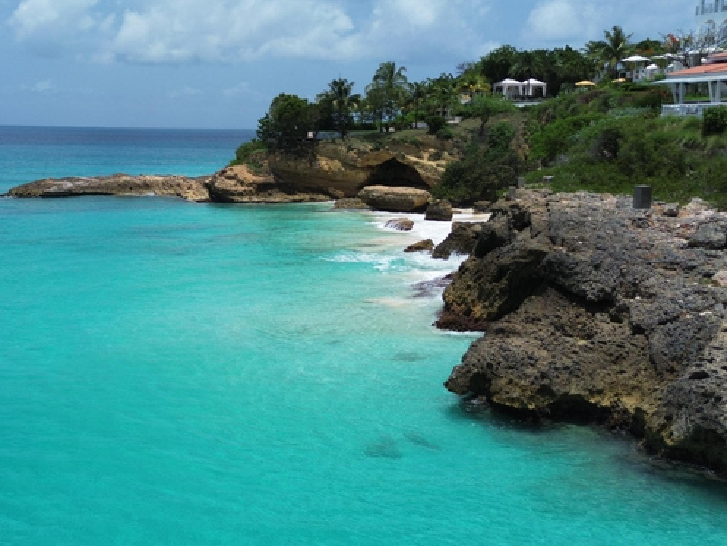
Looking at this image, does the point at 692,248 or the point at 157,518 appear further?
the point at 692,248

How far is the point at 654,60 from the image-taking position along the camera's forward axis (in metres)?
61.7

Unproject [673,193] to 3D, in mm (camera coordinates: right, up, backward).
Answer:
(9937, 2547, -26002)

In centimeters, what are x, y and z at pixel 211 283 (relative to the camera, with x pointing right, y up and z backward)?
(-530, -36, -2657)

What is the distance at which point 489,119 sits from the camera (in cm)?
5636

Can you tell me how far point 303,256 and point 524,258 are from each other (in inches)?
563

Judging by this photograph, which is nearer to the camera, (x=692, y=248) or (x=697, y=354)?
(x=697, y=354)

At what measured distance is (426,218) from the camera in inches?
1678

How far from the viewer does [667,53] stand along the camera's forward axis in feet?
202

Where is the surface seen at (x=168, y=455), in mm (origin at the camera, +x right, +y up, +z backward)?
(-3332, -3136, -12989)

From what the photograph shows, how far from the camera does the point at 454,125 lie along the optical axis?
56376 millimetres

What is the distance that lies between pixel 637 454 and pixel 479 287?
799 cm

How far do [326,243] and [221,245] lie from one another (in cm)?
489

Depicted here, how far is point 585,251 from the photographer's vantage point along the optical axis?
1773cm

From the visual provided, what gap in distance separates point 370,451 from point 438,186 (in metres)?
35.4

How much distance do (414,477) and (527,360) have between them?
347 centimetres

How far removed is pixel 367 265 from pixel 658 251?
13443 millimetres

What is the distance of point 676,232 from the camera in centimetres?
1975

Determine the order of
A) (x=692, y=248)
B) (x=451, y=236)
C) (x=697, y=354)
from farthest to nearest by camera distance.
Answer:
(x=451, y=236) > (x=692, y=248) > (x=697, y=354)

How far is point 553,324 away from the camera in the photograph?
634 inches

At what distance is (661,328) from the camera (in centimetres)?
1464

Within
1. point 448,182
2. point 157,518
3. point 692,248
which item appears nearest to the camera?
point 157,518

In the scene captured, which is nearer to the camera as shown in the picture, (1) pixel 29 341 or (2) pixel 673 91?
(1) pixel 29 341
